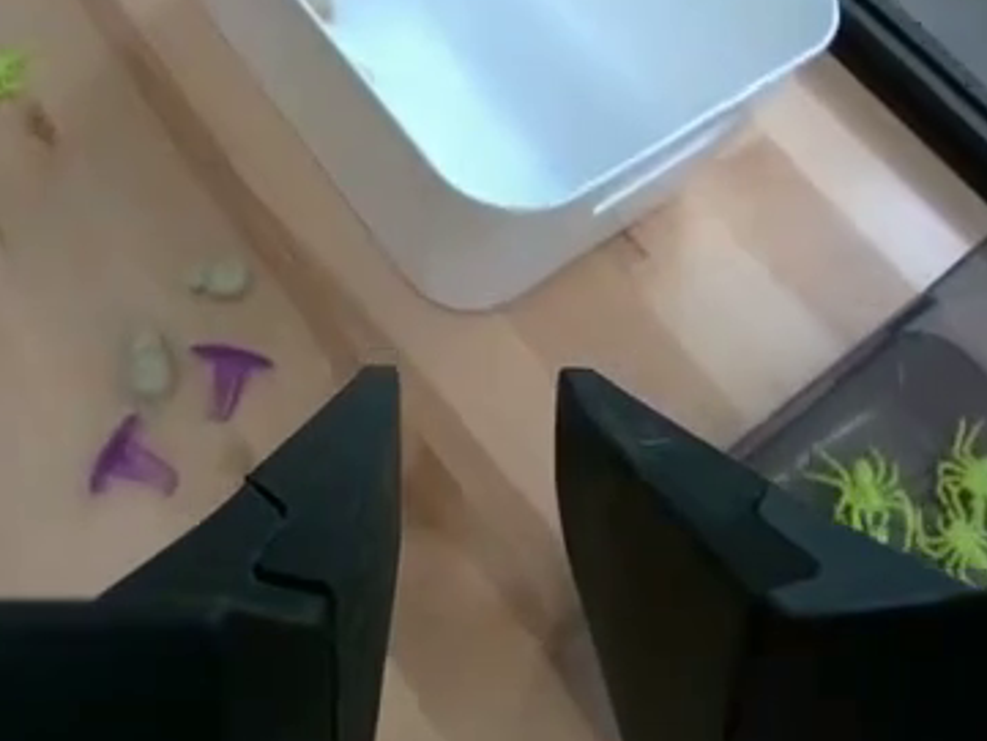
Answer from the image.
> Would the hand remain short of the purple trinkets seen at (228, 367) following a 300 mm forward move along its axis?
no
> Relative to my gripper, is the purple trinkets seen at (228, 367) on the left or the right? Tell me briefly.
left
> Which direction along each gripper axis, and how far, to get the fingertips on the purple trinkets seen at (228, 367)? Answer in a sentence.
Go 66 mm to the left, 66 mm down and 144 mm forward.
